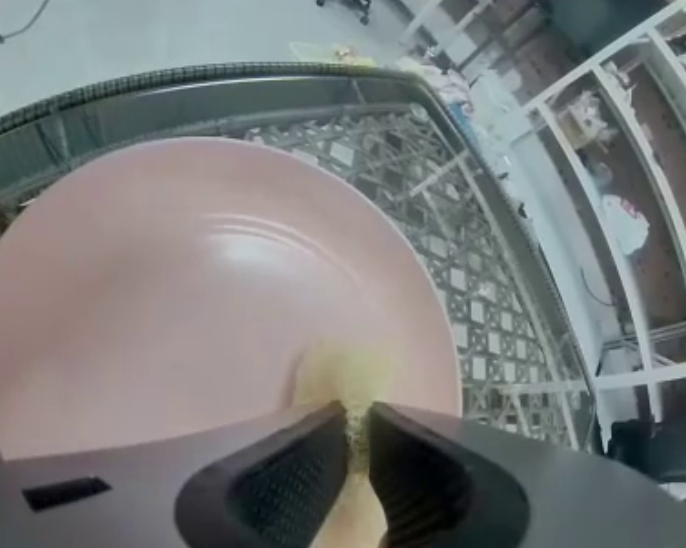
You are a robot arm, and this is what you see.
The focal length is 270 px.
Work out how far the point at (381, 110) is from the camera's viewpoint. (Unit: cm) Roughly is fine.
28
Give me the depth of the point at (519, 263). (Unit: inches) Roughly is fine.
13
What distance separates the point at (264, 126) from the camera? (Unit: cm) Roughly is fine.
20
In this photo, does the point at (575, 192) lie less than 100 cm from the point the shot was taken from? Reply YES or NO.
NO.
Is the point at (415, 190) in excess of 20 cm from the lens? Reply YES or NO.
YES.
